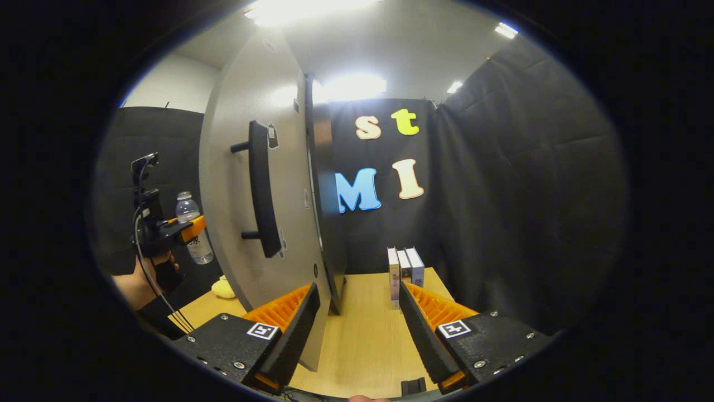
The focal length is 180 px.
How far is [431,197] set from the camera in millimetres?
1056

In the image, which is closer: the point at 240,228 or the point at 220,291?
the point at 240,228

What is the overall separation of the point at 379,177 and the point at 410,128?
0.596 metres

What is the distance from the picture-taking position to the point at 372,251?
971 millimetres

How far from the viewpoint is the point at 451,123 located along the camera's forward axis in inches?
41.19

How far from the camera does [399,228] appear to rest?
1010 millimetres

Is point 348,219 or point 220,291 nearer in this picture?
point 220,291

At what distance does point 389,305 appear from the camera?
56.2cm

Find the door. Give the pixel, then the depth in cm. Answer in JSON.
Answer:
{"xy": [251, 184], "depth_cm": 13.1}

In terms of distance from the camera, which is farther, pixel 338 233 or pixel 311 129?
pixel 338 233

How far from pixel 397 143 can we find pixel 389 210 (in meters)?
0.583

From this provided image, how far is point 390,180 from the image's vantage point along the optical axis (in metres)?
1.107

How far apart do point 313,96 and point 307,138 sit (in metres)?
0.178

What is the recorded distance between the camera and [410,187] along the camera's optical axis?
42.51 inches

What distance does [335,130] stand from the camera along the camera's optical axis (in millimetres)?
1288

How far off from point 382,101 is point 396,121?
35.6 cm

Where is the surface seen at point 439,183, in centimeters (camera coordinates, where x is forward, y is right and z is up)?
(106.9, 52.7, 15.6)

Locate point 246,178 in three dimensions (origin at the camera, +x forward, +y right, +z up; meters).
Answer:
(0.167, -0.121, 0.033)
